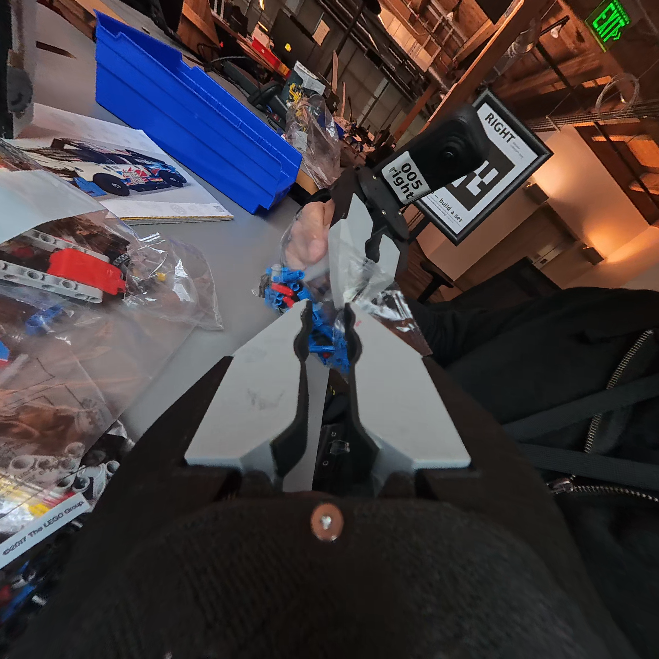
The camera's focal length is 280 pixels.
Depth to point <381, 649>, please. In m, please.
about 0.037 meters
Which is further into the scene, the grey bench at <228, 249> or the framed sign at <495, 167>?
the framed sign
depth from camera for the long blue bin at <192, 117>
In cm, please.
about 40.9 centimeters
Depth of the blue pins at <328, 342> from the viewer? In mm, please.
about 159 millimeters
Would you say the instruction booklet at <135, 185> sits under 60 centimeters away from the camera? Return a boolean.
true
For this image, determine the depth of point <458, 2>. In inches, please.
about 181.9 inches
